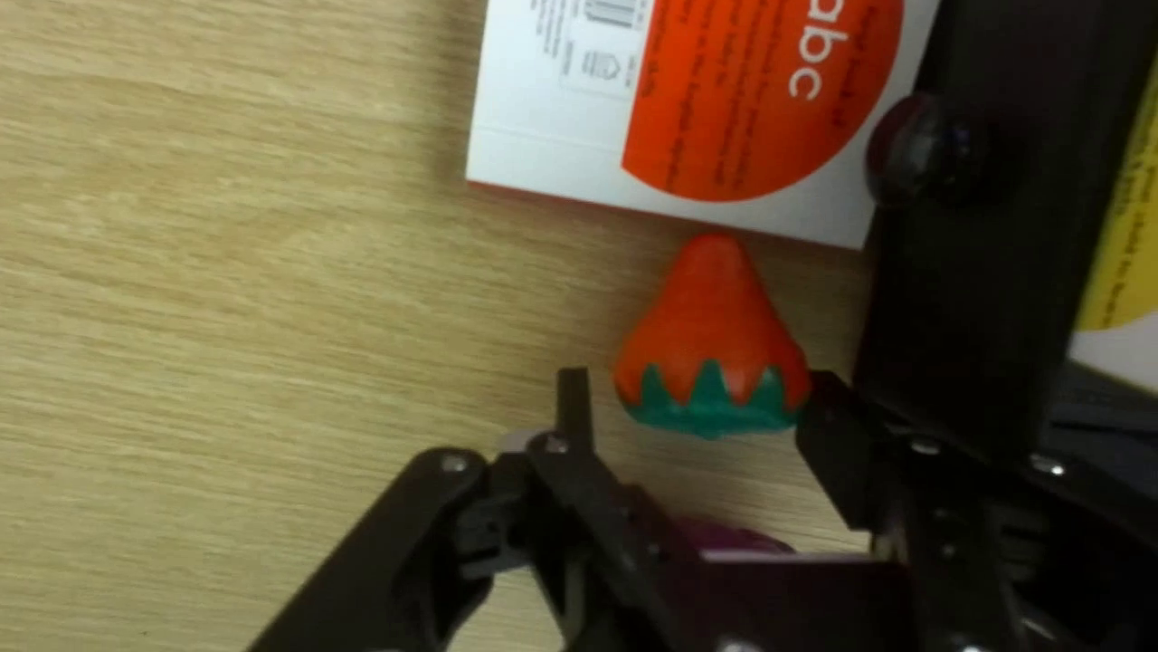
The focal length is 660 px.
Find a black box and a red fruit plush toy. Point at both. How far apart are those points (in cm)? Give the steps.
Black box: at (959, 273), depth ≈ 13.7 cm
Red fruit plush toy: at (715, 309), depth ≈ 15.2 cm
Gap across the image ≈ 4.8 cm
Depth gap = 15.2 - 13.7 = 1.5 cm
Distance = √(gap across the image² + depth gap²) = √(4.8² + 1.5²) = 5.0 cm
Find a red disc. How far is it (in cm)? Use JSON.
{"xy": [760, 100], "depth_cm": 15.4}
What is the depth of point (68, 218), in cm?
16.3
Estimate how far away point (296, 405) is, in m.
0.18
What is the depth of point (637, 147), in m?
0.16
